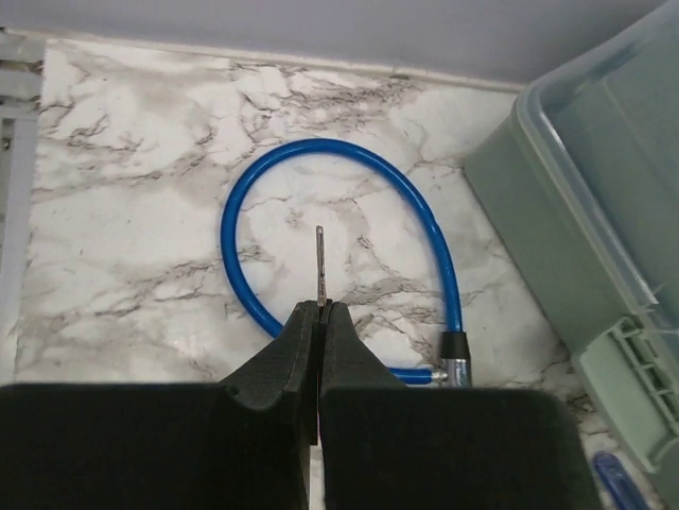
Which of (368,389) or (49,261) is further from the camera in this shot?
(49,261)

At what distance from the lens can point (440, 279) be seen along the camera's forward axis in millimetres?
365

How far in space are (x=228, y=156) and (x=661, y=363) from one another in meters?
0.35

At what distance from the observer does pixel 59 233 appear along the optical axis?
0.30 metres

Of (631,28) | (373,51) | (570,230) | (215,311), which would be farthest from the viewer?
(373,51)

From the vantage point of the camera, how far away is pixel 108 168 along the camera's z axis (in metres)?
0.31

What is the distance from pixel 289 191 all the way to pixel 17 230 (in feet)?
0.66

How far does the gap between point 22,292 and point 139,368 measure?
0.313ft

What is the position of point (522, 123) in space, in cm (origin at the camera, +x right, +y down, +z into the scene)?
(12.2, -9.2, 28.0)

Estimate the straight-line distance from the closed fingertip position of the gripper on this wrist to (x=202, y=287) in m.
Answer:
0.20

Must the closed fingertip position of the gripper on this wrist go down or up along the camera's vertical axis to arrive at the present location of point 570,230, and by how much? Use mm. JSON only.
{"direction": "up", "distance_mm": 40}

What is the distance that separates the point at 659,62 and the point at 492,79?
0.712ft

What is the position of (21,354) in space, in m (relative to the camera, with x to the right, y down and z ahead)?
(-0.220, 0.064, 0.282)

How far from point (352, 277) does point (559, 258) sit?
6.35 inches

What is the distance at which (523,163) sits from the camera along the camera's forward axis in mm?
300

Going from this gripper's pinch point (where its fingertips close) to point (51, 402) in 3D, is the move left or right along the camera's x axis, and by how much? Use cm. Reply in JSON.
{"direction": "left", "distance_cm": 1.7}

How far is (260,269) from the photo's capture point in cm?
32.9

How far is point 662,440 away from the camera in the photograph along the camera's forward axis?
0.922 ft

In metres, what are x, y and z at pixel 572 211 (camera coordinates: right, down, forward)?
(0.153, -0.032, 0.275)

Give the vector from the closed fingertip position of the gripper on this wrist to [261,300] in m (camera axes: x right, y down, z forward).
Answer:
(-0.057, 0.012, 0.177)

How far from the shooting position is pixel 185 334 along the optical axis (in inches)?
12.15

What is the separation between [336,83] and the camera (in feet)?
1.22

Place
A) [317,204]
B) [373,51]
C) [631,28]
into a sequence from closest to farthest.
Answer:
[631,28] → [317,204] → [373,51]

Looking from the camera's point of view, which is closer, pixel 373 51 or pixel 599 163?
pixel 599 163

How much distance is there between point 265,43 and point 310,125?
0.264 ft

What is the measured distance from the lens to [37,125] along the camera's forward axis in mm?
308
